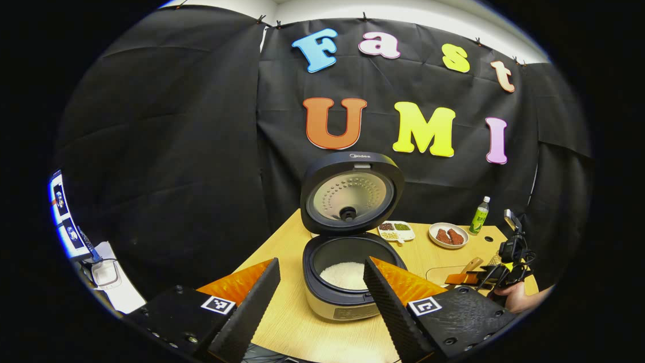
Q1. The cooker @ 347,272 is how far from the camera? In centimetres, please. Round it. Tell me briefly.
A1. It's roughly 40 centimetres from the lens.

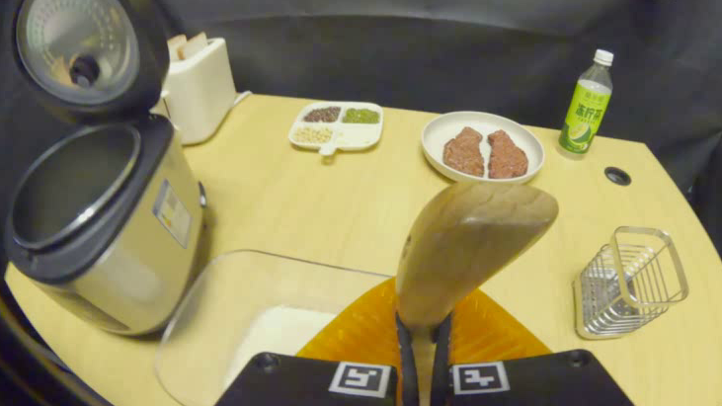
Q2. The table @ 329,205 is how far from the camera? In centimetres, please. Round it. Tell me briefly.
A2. It's roughly 41 centimetres from the lens.

